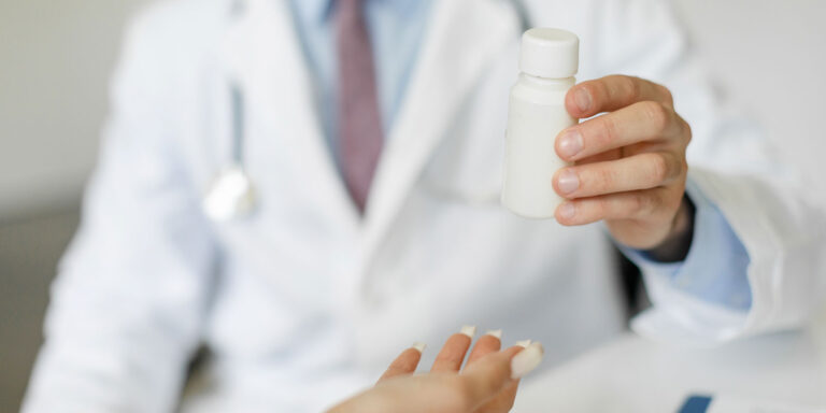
How wide is the stethoscope chest piece, so I know how far to open the claw? No need to be exact.
Answer:
45 mm
I need the width of the white bottle cap. No need to be exact.
Answer:
27 mm
To grasp the white pill bottle, what opening width is needed? No need to be exact.
Answer:
32 mm
Compute the real length of the white pill bottle. No need to be exact.
Answer:
89 mm
